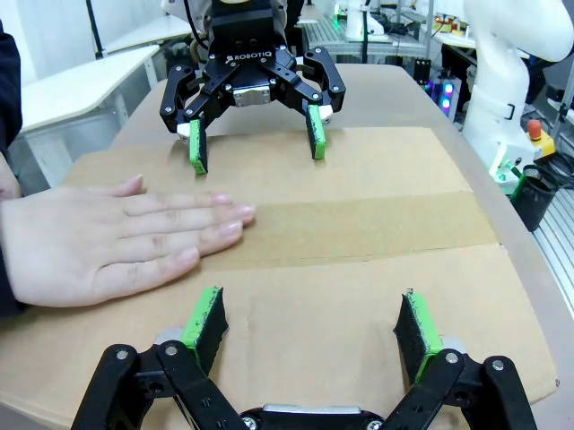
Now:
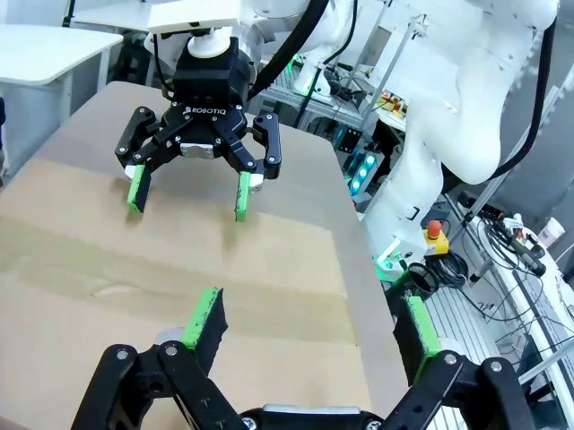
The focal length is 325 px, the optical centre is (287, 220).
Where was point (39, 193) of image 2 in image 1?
[95, 180]
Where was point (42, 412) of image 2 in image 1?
hidden
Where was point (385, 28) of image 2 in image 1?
out of view
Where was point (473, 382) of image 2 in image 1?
on the gripper
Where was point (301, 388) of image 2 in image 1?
hidden
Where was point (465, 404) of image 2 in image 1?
on the gripper
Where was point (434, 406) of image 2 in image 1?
on the gripper
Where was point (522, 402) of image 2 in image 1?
on the gripper
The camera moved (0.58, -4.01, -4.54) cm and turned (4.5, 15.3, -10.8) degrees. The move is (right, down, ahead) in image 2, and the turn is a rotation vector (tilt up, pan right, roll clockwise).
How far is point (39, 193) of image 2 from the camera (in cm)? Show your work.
Same point in image 1: (95, 180)
Lens distortion: too large to triangulate
Estimated depth ≈ 31.3 cm
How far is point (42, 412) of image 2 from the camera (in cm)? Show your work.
Same point in image 1: hidden, so can't triangulate
Estimated depth ≈ 15.9 cm
